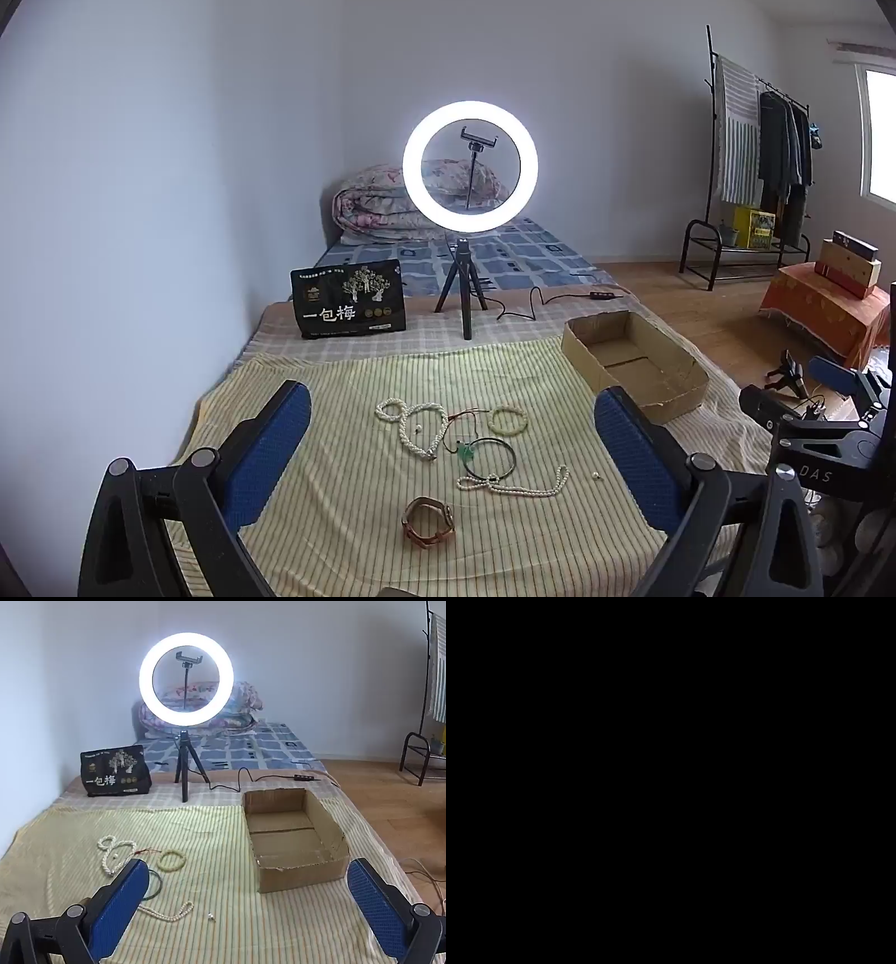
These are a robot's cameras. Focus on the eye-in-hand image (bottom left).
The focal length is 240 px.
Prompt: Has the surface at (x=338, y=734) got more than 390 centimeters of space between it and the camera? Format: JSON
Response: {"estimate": false}

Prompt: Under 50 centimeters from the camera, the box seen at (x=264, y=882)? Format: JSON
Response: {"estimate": true}

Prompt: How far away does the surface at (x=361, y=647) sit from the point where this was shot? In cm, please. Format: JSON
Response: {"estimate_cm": 149.5}

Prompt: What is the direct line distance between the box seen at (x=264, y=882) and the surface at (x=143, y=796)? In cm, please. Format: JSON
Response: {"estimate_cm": 49.0}

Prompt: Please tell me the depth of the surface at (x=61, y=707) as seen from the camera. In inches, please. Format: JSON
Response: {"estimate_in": 27.8}

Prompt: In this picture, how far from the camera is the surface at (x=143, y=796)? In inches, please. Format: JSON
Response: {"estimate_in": 27.9}

